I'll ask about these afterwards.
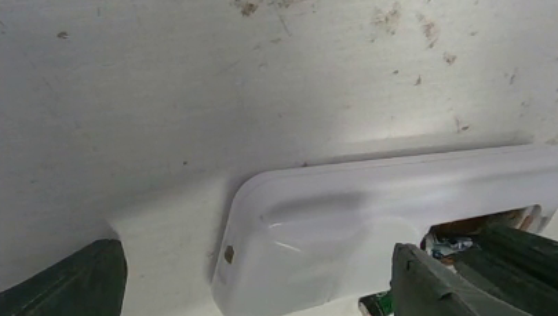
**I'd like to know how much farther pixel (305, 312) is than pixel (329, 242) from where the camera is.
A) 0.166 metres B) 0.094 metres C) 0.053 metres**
C

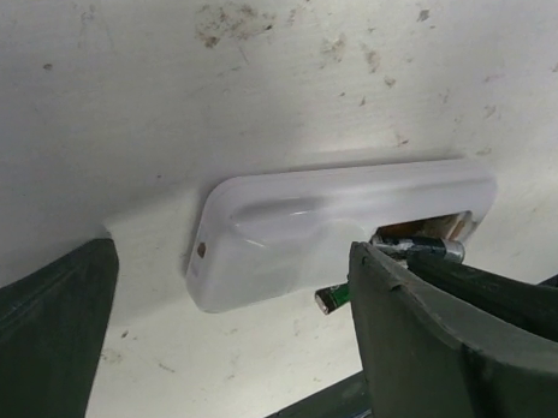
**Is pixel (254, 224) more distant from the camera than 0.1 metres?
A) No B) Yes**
B

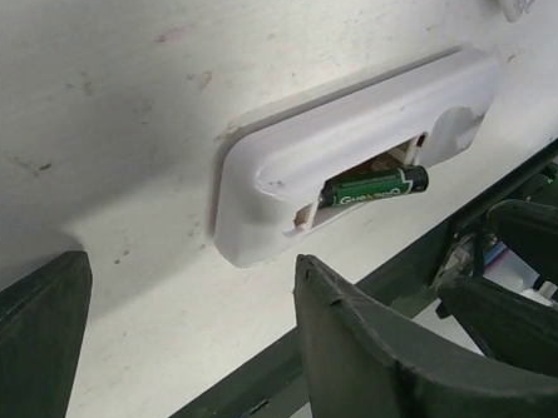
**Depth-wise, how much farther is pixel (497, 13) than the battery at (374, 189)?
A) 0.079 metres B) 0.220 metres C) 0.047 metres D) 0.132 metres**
C

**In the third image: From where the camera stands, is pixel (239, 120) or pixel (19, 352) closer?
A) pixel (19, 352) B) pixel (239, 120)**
A

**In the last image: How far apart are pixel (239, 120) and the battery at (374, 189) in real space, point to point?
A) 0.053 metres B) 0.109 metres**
A

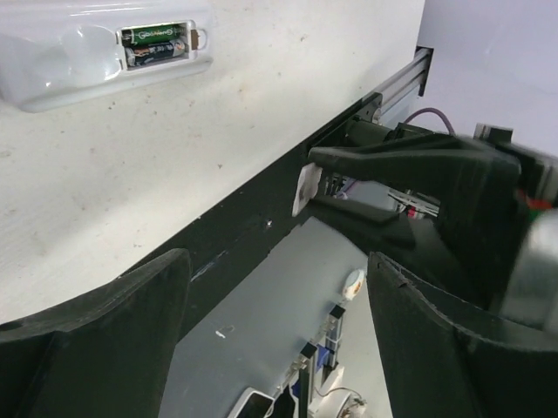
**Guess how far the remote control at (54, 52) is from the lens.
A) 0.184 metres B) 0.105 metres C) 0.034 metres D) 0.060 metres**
A

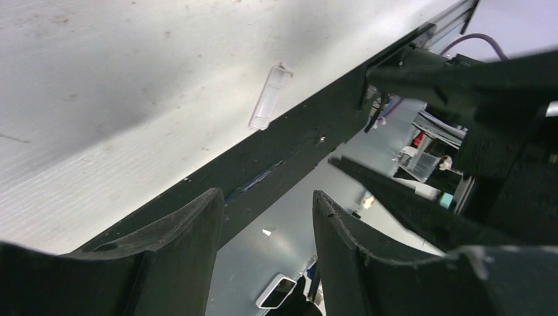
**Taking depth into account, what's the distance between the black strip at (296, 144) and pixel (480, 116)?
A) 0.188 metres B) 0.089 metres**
A

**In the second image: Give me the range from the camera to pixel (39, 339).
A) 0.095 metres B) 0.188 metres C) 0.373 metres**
A

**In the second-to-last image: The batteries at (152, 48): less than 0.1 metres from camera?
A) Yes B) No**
B

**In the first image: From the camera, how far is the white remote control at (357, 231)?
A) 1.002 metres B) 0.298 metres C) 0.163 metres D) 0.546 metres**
C

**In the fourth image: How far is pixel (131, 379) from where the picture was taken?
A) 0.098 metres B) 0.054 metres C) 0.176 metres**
A

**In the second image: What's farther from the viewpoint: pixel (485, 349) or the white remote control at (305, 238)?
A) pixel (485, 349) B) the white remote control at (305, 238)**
B

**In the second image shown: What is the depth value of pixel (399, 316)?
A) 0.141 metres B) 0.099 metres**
B

